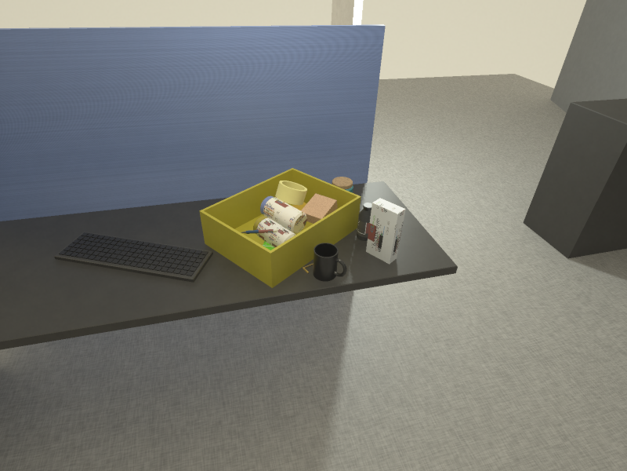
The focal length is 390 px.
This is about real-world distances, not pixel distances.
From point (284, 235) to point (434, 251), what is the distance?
47.6cm

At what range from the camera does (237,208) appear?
1.270 metres

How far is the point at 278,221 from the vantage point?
47.96 inches

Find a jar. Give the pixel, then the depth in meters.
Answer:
(284, 214), 1.201 meters

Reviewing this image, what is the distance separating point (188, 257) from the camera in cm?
115.1

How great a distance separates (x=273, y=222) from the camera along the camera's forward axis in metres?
1.164

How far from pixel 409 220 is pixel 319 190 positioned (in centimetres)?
33.0

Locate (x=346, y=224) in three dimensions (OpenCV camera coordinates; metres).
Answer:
(0.103, -0.036, 1.255)

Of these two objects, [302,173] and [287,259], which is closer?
[287,259]

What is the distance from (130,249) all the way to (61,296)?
218 millimetres

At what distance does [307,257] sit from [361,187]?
1.719 feet

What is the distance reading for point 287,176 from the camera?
1.399 m

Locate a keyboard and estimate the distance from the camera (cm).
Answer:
[136,256], 114.8 cm

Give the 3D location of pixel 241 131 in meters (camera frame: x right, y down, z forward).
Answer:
(-0.282, -0.404, 1.535)

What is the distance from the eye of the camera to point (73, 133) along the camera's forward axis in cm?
138.7

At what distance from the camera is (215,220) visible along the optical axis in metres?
1.125

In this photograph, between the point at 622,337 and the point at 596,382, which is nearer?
the point at 596,382

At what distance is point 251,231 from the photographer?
1.154 meters

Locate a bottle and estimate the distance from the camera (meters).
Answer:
(364, 222), 1.228 meters

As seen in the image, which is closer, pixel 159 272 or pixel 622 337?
pixel 159 272

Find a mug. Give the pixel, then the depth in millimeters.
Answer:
(328, 264), 1072 millimeters
